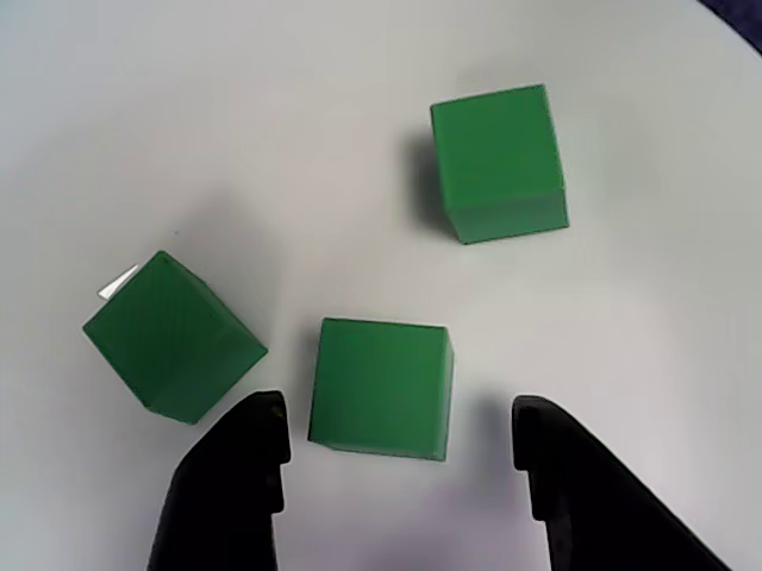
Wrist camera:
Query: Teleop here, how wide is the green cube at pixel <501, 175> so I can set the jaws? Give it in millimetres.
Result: 20 millimetres.
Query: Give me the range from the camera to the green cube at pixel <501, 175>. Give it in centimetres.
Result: 11 centimetres.
